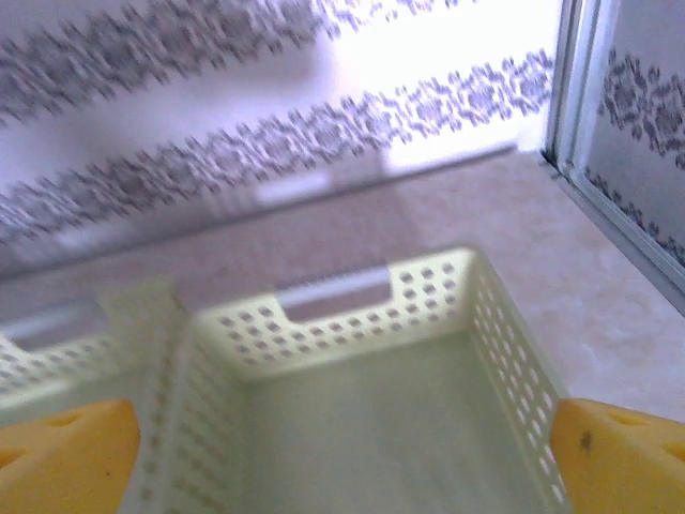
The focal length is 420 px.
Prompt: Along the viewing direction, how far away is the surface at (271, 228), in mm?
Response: 492 millimeters.

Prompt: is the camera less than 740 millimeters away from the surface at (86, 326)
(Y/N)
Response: Y.

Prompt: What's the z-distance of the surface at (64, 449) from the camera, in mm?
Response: 70 millimeters.

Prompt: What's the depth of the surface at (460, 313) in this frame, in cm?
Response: 32.1 centimeters.

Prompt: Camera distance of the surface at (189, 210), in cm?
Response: 52.3 centimeters.

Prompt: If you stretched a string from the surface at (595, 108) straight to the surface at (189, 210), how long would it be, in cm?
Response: 48.5 centimeters.

